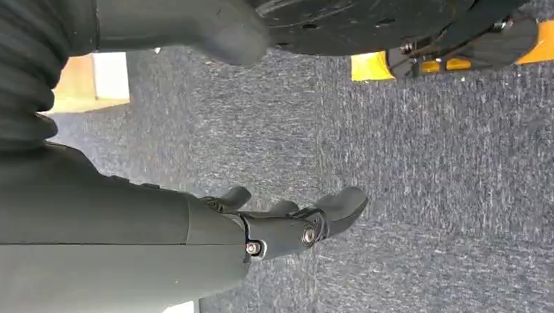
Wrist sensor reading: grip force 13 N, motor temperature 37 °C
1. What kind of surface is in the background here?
Grey carpeted floor
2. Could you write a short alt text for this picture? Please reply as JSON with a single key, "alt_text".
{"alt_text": "Close view of a black robotic hand with jointed fingers, with something yellow and black near the edge of the frame"}
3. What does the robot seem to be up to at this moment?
It's holding its hand open over the floor without anything clearly in its grasp, so the exact task isn't clear.
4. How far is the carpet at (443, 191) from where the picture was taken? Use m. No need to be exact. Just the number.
0.54
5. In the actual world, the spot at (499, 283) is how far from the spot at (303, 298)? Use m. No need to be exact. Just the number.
0.42
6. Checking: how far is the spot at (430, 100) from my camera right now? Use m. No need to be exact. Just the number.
0.54
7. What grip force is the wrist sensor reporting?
The reported grip force is 13 N.
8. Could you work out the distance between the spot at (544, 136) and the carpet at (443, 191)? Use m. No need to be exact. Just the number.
0.16
